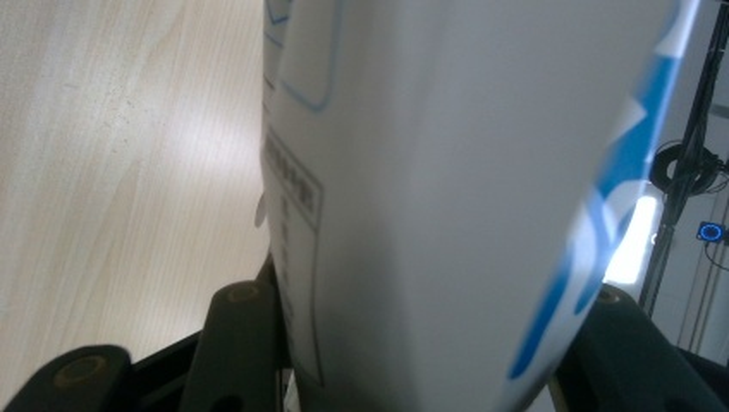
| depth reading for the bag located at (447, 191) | 5.1 cm. |
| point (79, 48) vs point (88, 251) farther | Point (88, 251). |
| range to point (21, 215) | 13.8 cm. |
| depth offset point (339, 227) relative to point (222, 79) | -22.1 cm. |
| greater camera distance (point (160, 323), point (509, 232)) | Point (160, 323). |
